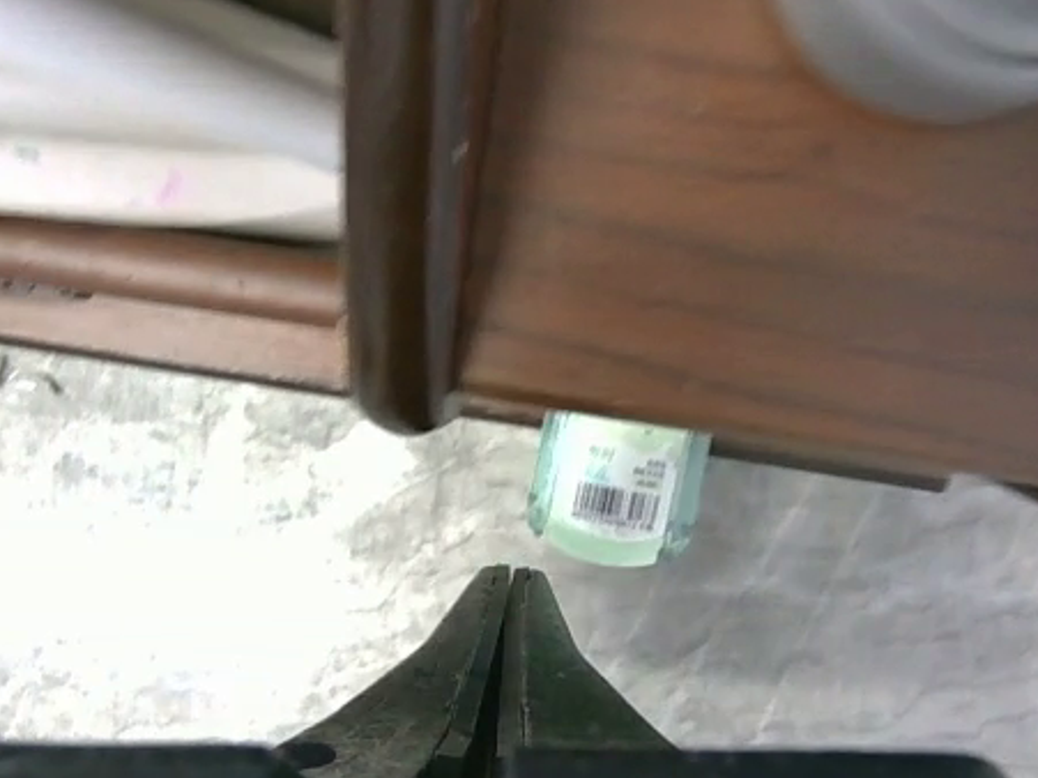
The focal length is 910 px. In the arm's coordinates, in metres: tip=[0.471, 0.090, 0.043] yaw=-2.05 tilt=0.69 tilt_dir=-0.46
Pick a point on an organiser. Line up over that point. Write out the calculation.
Organiser: pixel (758, 277)
Going straight down, the gripper lands at: (519, 546)
Offset right in the picture: about 0.026 m
Offset up in the picture: about 0.048 m
Picture right, in the arm's axes = (cos(yaw), sin(yaw)) = (cos(-2.05), sin(-2.05)) = (-0.461, -0.887)
Picture up, in the arm's axes = (-sin(yaw), cos(yaw)) = (0.887, -0.461)
Move = offset right * picture right + offset up * picture up = 0.026 * (-0.461, -0.887) + 0.048 * (0.887, -0.461) = (0.031, -0.045) m
Goal = tip + move = (0.471, 0.090) + (0.031, -0.045) = (0.502, 0.045) m
Length of the move = sqrt(0.031^2 + (-0.045)^2) = 0.055 m
Already lined up (within 0.02 m)? 0.055 >= 0.02, so no
